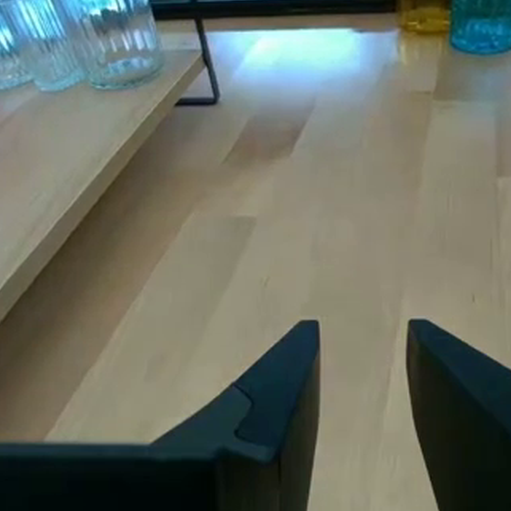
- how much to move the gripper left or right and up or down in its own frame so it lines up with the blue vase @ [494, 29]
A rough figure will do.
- Go 6 inches right and 3 inches up.
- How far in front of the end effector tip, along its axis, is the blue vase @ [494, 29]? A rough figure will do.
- 15 inches forward.
